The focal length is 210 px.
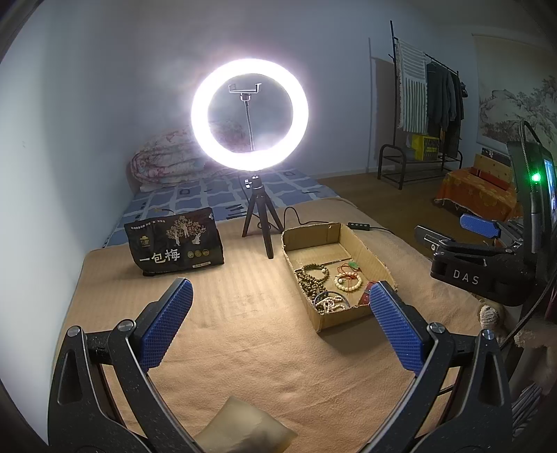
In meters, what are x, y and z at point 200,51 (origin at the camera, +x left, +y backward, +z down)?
(0.586, -1.152, -1.251)

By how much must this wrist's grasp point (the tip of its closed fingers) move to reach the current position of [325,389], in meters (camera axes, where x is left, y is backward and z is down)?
(-0.069, -0.110, 0.218)

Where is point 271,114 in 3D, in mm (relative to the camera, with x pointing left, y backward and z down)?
(66, -1617, -864)

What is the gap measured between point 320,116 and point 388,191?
2.993ft

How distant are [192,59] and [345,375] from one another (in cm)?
184.4

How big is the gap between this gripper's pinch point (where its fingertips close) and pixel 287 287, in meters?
0.330

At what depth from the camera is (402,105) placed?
1529 millimetres

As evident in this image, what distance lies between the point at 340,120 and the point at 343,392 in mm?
2071

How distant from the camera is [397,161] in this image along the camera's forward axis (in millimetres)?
1741

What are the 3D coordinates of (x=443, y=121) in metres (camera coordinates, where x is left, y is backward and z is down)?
(-1.701, -1.555, -1.022)

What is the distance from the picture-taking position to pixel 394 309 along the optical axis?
8.5 centimetres

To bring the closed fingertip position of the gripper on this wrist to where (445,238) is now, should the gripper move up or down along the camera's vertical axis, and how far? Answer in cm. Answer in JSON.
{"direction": "up", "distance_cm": 1.9}

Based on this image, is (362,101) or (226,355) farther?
(362,101)

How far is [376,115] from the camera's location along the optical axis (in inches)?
76.30

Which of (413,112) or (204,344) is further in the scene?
(413,112)

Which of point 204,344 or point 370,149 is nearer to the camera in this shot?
point 204,344

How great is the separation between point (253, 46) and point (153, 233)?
5.331 feet

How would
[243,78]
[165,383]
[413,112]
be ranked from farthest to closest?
[413,112]
[243,78]
[165,383]

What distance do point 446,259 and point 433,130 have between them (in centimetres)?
254.0

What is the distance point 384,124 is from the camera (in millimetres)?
2018

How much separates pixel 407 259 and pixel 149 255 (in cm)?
65.4

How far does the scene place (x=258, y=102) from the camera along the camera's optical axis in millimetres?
1534

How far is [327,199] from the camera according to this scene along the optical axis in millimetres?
831

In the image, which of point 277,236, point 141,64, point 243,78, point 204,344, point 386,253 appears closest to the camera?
point 204,344

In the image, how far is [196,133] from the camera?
418 mm

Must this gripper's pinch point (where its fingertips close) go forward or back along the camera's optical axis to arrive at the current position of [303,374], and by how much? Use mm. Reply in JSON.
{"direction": "forward", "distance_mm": 137}

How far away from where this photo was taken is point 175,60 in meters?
1.114
